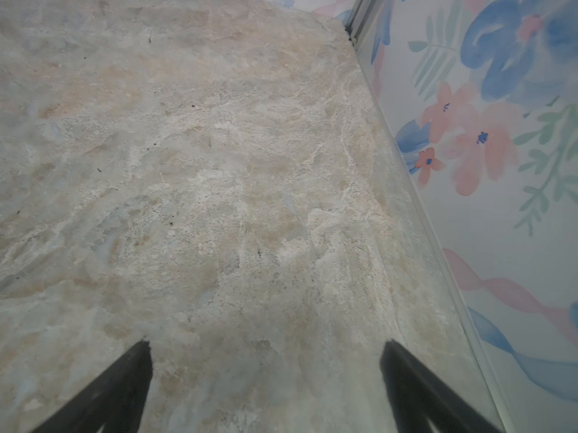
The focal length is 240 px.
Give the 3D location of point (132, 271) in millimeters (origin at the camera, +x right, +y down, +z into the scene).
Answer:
(-117, 39, 173)

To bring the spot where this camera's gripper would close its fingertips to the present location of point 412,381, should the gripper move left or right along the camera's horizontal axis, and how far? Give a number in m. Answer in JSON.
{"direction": "right", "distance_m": 0.047}

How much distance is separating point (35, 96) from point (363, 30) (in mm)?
513

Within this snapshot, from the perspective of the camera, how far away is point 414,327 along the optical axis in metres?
0.225

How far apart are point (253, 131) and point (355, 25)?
1.205 ft

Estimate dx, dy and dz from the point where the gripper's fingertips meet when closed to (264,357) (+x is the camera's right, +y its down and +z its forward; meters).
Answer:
(-0.009, 0.047, 0.083)

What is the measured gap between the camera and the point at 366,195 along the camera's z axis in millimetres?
275

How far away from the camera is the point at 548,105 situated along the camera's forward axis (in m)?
0.238

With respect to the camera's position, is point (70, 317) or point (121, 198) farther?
point (121, 198)

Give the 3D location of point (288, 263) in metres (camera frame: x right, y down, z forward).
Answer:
(-0.002, 0.039, 0.213)

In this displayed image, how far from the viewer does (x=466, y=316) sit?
30.0 centimetres

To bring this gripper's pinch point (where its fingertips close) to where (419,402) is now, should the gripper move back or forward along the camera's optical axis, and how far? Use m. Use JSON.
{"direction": "back", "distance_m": 0.017}

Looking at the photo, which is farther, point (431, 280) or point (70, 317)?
point (431, 280)

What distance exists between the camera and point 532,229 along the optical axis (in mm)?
248

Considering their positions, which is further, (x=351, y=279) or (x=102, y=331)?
(x=351, y=279)

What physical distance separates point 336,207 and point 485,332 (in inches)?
8.28

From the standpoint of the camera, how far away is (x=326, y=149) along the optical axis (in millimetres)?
289

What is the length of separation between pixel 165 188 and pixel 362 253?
192 millimetres

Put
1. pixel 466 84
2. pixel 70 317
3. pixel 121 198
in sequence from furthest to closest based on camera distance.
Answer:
pixel 466 84 > pixel 121 198 > pixel 70 317

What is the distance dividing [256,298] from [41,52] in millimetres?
318

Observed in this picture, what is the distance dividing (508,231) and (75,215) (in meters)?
0.398

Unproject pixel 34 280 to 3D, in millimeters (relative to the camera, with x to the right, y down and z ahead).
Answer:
(-173, 41, 152)

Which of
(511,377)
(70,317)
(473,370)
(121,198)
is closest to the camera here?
(70,317)

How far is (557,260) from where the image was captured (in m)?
0.233

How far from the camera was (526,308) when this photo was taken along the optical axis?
253 millimetres

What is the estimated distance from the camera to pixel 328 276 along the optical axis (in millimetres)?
220

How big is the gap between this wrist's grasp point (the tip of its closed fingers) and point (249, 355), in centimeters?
9.4
